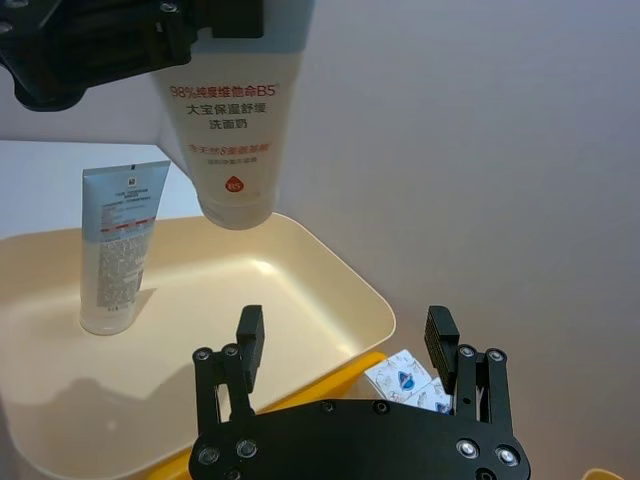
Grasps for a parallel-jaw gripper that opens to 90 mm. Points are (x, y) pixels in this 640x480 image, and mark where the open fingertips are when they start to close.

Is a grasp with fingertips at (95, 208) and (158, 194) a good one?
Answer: No

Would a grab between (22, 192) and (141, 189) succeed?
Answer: No

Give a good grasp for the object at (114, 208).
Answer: [[64, 204], [179, 199]]

